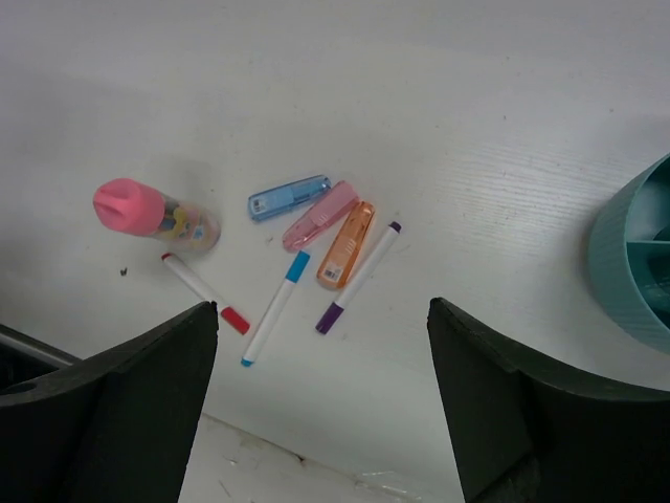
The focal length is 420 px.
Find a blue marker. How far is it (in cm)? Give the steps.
Pixel: (275, 201)
Edges: (248, 210), (330, 183)
Size in pixels = sqrt((330 - 248)^2 + (210 - 183)^2) = 86 px
True size: about 8.5 cm
Depth = focal length * true size / size in pixels = 420 * 8.5 / 86 = 41.5 cm
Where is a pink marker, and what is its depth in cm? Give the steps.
Pixel: (340, 199)
Edges: (287, 250), (352, 189)
Size in pixels = sqrt((352 - 287)^2 + (250 - 189)^2) = 89 px
True size: about 8.5 cm
Depth = focal length * true size / size in pixels = 420 * 8.5 / 89 = 40.1 cm
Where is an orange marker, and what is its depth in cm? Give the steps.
Pixel: (338, 262)
Edges: (327, 286), (368, 204)
Size in pixels = sqrt((368 - 327)^2 + (286 - 204)^2) = 92 px
True size: about 8.5 cm
Depth = focal length * true size / size in pixels = 420 * 8.5 / 92 = 38.8 cm
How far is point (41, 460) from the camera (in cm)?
6.1
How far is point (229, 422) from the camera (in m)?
0.40
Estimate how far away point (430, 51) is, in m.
0.40
